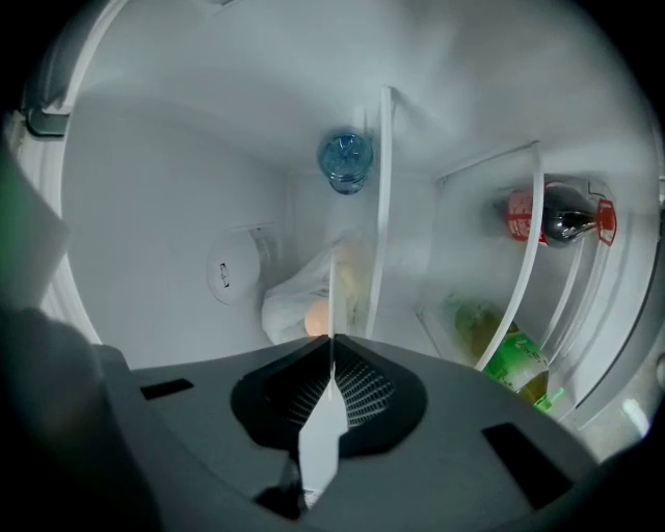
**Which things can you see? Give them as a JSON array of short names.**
["clear bluish bottle or container", "bottle of dark liquid with a red cap", "bottle with a green label", "whitish plastic bag", "white racks", "dark grey gripper"]

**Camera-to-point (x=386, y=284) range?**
Around 44cm

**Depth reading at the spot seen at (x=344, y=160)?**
Around 18cm

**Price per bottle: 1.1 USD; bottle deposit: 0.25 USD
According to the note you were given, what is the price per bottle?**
The price per bottle is 1.1 USD.

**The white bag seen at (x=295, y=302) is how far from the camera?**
Around 29cm

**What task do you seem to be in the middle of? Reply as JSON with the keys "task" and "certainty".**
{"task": "reaching into a fridge, perhaps to take out or put away an item", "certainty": "low"}

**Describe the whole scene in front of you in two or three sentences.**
I'm looking into the white interior of what appears to be a fridge, with my dark grey gripper across the bottom of the view. A clear bluish bottle or container stands near the back, and a whitish plastic bag with something inside sits near my gripper. On the right, a bottle of dark liquid with a red cap and a green-labelled bottle are held in racks.

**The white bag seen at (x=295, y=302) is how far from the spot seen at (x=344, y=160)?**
Around 25cm

